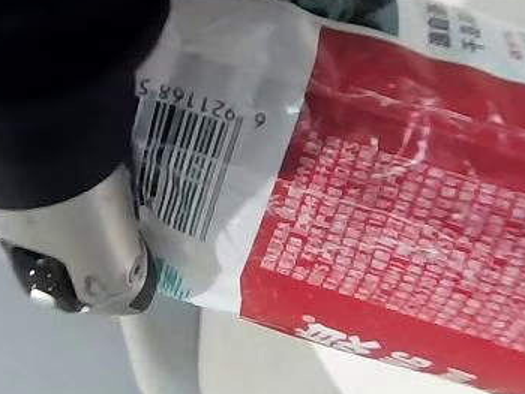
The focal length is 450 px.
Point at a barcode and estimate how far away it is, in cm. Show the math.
Position in the image: (186, 146)
Endpoints: (168, 225), (193, 111)
Size in the image = √((193 - 168)² + (225 - 111)²) = 117 px
Real size ≈ 2.2 cm
Distance from the camera = focal length × real size / size in the image = 450 × 2.2 / 117 = 8.5 cm
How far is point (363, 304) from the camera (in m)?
0.081
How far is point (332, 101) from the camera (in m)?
0.076
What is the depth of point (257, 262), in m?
0.083
